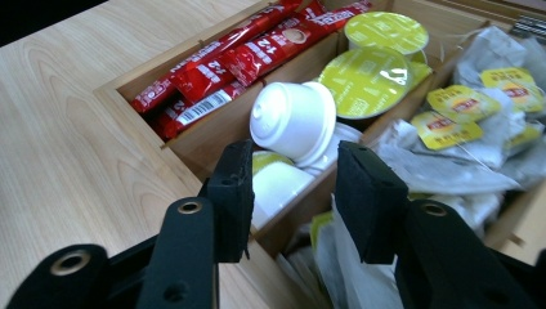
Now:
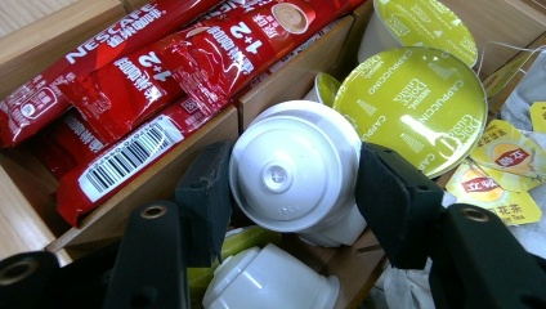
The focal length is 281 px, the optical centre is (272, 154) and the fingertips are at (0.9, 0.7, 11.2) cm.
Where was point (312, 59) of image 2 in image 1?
[314, 58]
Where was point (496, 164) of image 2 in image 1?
[453, 110]
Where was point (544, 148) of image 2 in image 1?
[490, 97]
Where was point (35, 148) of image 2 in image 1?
[155, 119]
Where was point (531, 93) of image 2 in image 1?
[482, 66]
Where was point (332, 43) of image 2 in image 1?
[326, 48]
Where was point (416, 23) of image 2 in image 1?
[375, 32]
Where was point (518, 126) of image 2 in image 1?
[472, 87]
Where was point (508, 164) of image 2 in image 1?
[462, 109]
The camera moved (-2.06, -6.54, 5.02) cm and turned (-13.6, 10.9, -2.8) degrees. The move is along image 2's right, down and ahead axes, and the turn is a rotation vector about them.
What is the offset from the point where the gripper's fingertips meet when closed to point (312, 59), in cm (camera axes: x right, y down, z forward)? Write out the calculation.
Match in image 1: (314, 58)
Lens distortion: small
Without the rotation = (314, 58) rotated by (13.6, -10.9, 2.8) degrees = (269, -22)
Shift in y = -22 - 59 = -81 px
Pixels from centre = -22 - 154 = -176 px
Depth = (focal length · move down - pixels from centre · move ahead) / shift = (281 · (-6.54) - (-176) · 5.02) / (-81) = (-1837.74 - (-883.52)) / (-81) = -954.22 / (-81) = 11.8 cm
Right of the camera = (x - centre x) · depth / focal length = (312 - 272) · 11.8 / 281 = 1.7 cm
Down from the camera = (y - centre y) · depth / focal length = (59 - 154) · 11.8 / 281 = -4.0 cm
Offset = (right, down, depth) - fingertips = (1.7, -4.0, 11.8) - (0.9, 0.7, 11.2) = (0.8, -4.7, 0.6) cm
If I closed now, would that point be between the fingertips? no
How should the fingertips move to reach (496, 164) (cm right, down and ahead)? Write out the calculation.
Match in image 1: (453, 110)
Lens distortion: small
Without the rotation = (453, 110) rotated by (13.6, -10.9, 2.8) degrees = (396, 53)
Shift in y = 53 - 164 = -111 px
Pixels from centre = 53 - 154 = -101 px
Depth = (focal length · move down - pixels from centre · move ahead) / shift = (281 · (-6.54) - (-101) · 5.02) / (-111) = (-1837.74 - (-507.02)) / (-111) = -1330.72 / (-111) = 12.0 cm
Right of the camera = (x - centre x) · depth / focal length = (496 - 272) · 12.0 / 281 = 9.6 cm
Down from the camera = (y - centre y) · depth / focal length = (164 - 154) · 12.0 / 281 = 0.4 cm
Offset = (right, down, depth) - fingertips = (9.6, 0.4, 12.0) - (0.9, 0.7, 11.2) = (8.7, -0.3, 0.8) cm
If I closed now, would that point be between the fingertips? no
